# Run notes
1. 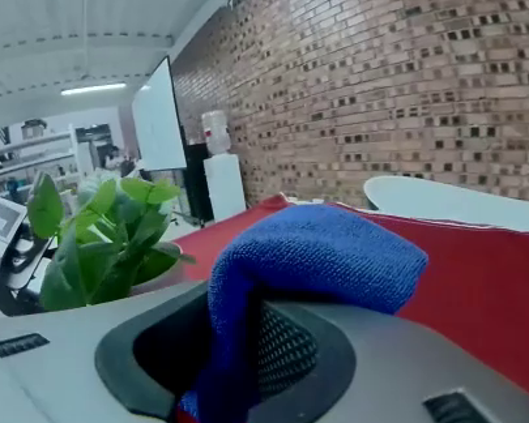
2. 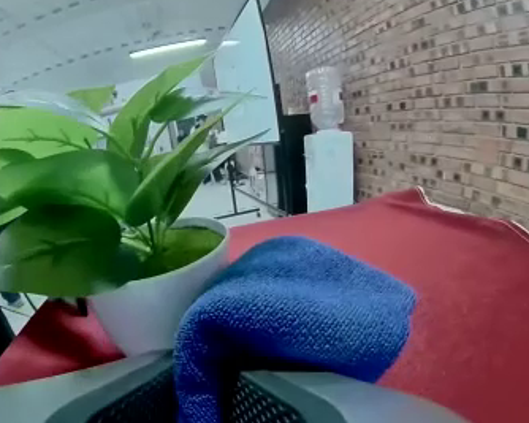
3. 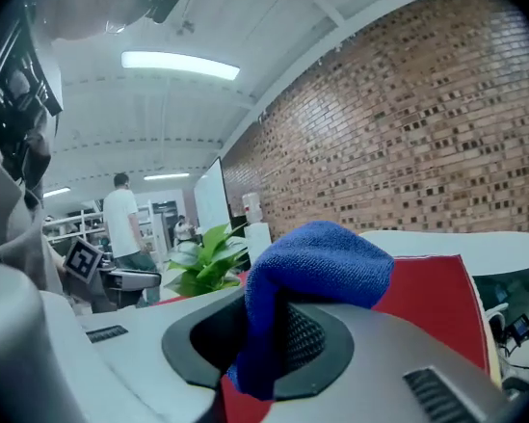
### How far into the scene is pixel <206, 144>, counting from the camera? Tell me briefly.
Somewhere near 409 cm.

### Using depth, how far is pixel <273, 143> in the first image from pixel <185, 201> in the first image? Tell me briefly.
approx 182 cm

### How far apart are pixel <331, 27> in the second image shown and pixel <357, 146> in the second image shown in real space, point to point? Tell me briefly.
Around 120 cm.

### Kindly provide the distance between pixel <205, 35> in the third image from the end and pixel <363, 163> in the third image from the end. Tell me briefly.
Somewhere around 282 cm.

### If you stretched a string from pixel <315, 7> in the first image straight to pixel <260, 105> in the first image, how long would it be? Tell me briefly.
111 cm

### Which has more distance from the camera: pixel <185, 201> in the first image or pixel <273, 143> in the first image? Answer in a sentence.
Pixel <185, 201> in the first image is further away.

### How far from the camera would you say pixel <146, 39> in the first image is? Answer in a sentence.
I'd say 257 cm.

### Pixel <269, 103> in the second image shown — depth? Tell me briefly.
Somewhere near 169 cm.

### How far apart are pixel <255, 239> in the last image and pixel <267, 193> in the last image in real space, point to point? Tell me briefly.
88 cm

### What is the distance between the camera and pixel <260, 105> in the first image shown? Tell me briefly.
Maybe 198 cm.

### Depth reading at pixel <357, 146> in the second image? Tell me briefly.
Maybe 230 cm.

